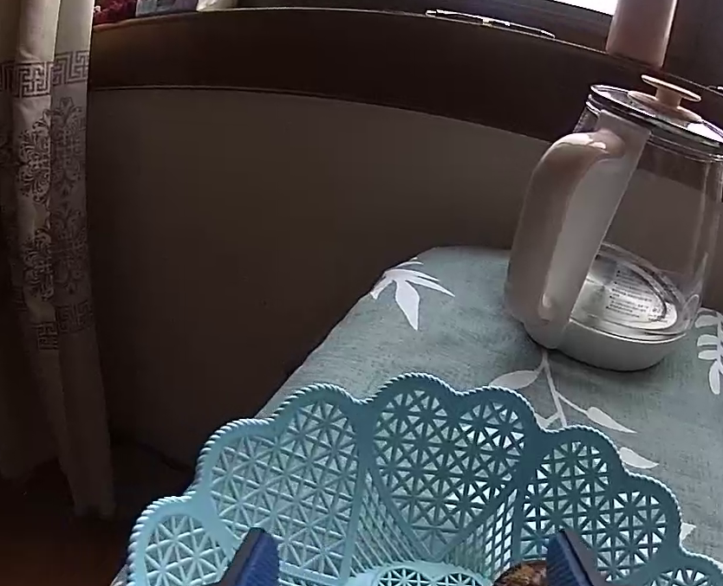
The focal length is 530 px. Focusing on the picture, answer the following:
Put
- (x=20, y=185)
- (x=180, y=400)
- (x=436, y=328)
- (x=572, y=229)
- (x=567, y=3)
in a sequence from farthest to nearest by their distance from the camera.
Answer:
(x=180, y=400) → (x=20, y=185) → (x=567, y=3) → (x=436, y=328) → (x=572, y=229)

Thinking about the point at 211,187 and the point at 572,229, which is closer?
the point at 572,229

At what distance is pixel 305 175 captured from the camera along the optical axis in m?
0.669

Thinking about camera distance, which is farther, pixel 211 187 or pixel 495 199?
pixel 211 187

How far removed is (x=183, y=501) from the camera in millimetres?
156

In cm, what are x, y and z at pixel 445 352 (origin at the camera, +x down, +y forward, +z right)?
(3.7, 33.3, 5.3)

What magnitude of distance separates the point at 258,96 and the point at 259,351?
1.246ft

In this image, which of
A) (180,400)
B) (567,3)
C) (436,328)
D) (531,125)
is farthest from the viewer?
(180,400)

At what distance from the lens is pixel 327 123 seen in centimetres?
63.2

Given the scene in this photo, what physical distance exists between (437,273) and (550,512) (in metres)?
0.270

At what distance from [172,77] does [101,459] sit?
69.0cm

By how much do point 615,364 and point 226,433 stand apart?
0.963ft

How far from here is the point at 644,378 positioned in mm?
353

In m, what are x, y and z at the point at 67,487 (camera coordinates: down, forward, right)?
(0.402, 1.020, -0.681)

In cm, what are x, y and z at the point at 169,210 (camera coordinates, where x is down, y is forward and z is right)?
(-13.5, 77.7, -29.2)

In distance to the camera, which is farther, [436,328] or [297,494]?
[436,328]

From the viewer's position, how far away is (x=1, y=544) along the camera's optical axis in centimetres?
87.0

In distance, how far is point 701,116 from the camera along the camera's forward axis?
0.459 metres

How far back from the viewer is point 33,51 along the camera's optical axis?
583 millimetres

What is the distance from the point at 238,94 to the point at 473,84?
0.995ft

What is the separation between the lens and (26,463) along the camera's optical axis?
977mm

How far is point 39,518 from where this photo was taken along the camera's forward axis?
94.5cm

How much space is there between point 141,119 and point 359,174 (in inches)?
14.42
